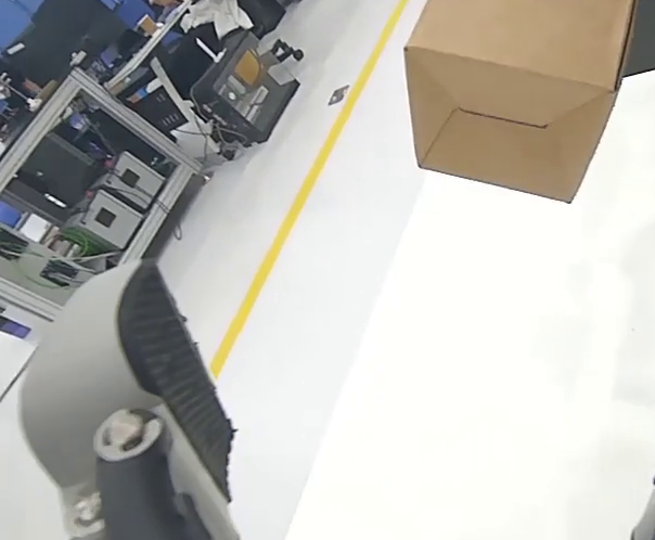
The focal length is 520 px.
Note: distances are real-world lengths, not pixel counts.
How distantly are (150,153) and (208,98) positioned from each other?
1.957ft

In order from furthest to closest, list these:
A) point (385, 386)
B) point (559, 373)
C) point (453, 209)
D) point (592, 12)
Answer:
1. point (453, 209)
2. point (385, 386)
3. point (559, 373)
4. point (592, 12)

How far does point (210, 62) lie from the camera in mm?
3199

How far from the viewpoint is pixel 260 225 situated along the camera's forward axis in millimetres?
2598

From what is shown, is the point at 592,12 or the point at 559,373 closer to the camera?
the point at 592,12

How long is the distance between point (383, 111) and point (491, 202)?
1862 millimetres

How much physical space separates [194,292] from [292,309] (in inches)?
32.75

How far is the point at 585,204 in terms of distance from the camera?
0.536 m

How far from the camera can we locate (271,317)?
2.117 metres

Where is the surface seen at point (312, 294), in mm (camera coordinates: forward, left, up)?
(2016, 52, -93)

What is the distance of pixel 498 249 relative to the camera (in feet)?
1.953

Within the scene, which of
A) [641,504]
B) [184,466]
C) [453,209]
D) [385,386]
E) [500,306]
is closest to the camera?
[184,466]

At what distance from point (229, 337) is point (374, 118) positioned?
1.167 meters

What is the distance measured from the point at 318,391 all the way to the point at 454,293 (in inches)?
46.04

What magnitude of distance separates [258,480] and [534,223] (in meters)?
1.413

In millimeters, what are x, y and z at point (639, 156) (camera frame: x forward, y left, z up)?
(515, -335, 125)

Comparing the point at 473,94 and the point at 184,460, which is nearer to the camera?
the point at 184,460

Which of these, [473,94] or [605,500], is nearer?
[473,94]

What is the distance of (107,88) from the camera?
3.107 m

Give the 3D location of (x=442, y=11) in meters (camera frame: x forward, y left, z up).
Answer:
(0.208, -0.046, 0.106)

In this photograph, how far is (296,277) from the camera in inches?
84.48

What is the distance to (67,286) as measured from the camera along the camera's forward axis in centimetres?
302.8

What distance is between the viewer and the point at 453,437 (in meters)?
0.510
